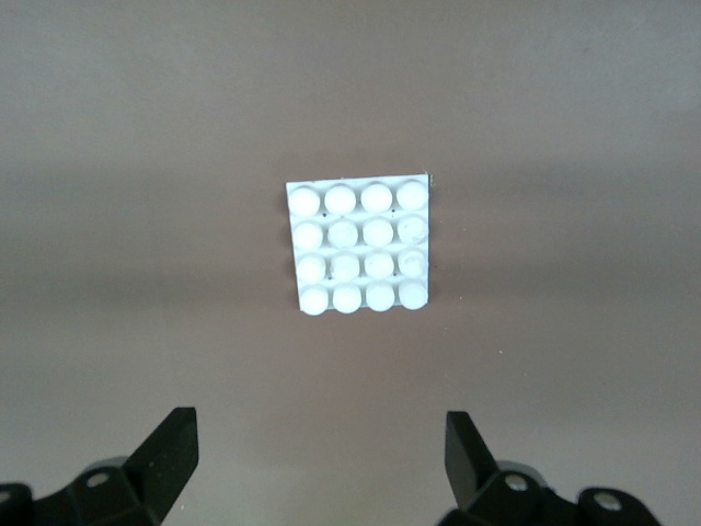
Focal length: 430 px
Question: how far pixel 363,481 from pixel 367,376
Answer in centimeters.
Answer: 15.1 centimeters.

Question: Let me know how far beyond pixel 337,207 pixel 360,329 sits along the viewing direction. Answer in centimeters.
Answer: 6.7 centimeters.

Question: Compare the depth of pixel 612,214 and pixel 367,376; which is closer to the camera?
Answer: Pixel 612,214.

